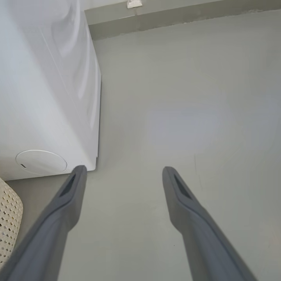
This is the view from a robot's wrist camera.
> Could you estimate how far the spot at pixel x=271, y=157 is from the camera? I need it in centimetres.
approximately 44.1 cm
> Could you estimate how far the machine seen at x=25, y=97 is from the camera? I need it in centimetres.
approximately 25.4 cm
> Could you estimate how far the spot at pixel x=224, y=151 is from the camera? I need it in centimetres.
approximately 46.3 cm
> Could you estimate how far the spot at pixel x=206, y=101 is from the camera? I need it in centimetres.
approximately 56.8 cm
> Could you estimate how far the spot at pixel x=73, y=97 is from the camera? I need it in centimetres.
approximately 34.7 cm
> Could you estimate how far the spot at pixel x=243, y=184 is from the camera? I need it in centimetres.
approximately 41.0 cm
